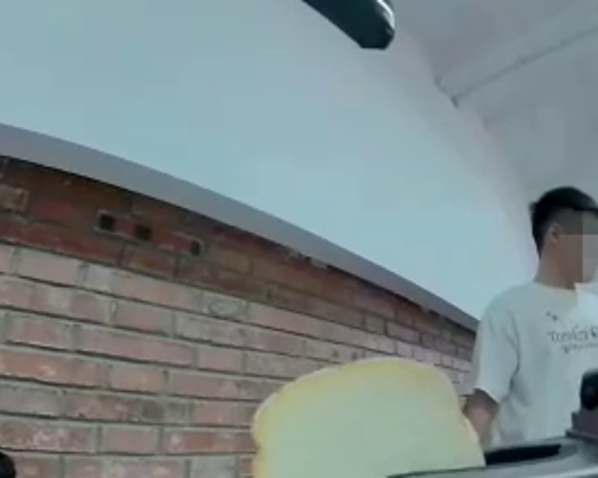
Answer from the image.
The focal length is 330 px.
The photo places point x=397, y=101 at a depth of 138.0cm.
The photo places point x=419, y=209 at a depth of 118.3cm.
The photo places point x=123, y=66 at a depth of 55.4cm.
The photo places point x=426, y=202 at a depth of 124.2cm.
